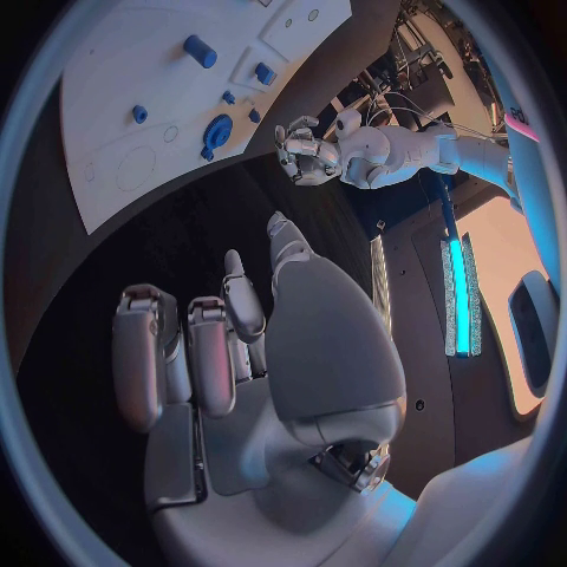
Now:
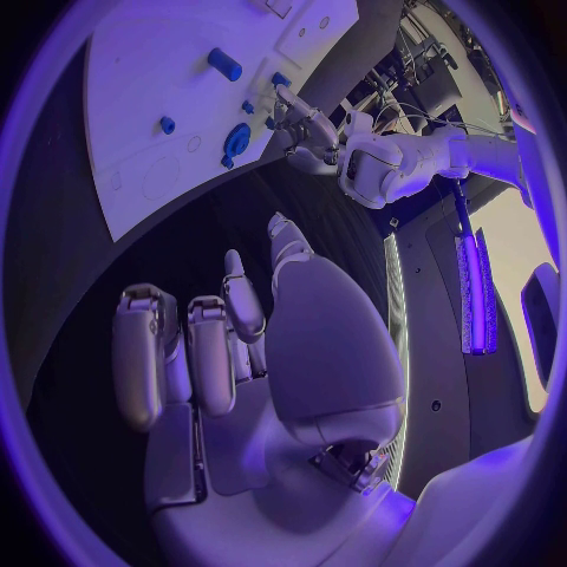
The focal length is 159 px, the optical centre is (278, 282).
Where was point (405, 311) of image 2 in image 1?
[390, 313]
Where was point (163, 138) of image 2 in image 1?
[137, 128]
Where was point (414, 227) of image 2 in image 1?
[400, 230]
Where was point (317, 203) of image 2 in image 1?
[304, 202]
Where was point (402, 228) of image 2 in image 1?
[388, 231]
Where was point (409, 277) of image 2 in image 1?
[394, 279]
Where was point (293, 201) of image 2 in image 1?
[279, 199]
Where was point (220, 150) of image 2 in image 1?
[199, 141]
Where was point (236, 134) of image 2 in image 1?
[217, 124]
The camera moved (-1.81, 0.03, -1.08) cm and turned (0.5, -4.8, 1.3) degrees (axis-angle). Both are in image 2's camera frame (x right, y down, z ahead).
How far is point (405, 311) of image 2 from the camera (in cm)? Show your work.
Same point in image 1: (390, 313)
Lens distortion: too large to triangulate
Estimated depth ≈ 138.7 cm
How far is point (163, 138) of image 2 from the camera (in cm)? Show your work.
Same point in image 1: (137, 128)
Lens distortion: too large to triangulate
Estimated depth ≈ 12.6 cm
